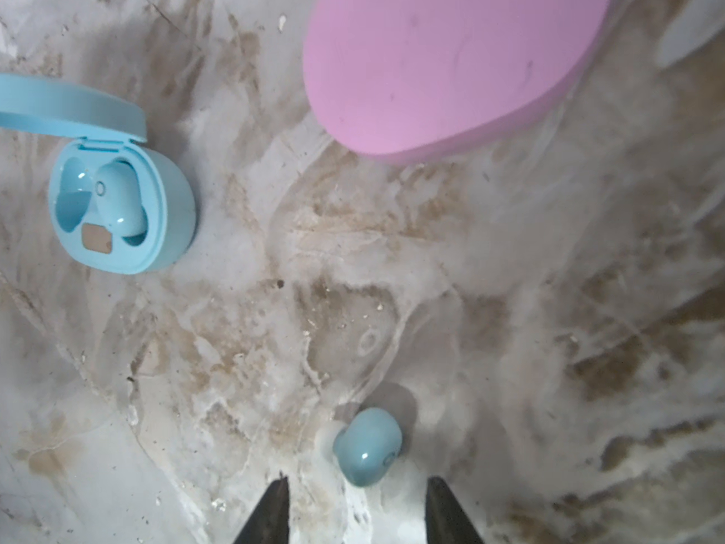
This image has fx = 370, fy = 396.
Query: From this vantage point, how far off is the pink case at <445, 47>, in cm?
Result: around 6.9 centimetres
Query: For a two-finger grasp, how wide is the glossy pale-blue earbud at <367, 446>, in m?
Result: around 0.020 metres
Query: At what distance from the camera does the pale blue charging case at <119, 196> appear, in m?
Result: around 0.112 metres
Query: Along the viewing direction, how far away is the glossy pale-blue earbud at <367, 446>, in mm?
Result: around 102 millimetres
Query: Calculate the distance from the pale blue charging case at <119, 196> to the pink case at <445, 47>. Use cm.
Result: around 9.9 centimetres
